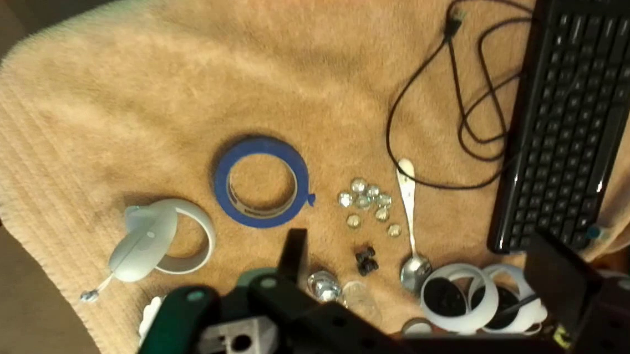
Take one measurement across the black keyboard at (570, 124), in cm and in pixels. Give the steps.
True span: about 13.5 cm
Edges: (514, 111), (621, 136)
Span in pixels = sqrt((621 - 514)^2 + (136 - 111)^2) = 110 px
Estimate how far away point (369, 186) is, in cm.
50.0
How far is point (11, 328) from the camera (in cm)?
150.2
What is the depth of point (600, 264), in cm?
57.1
